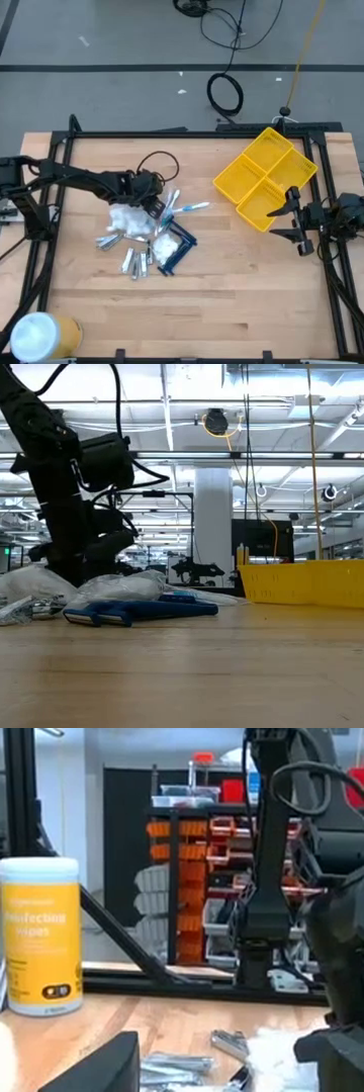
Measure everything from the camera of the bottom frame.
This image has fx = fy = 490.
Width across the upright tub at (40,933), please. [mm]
107
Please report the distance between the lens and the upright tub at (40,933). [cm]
66.0
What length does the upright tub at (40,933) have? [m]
0.216
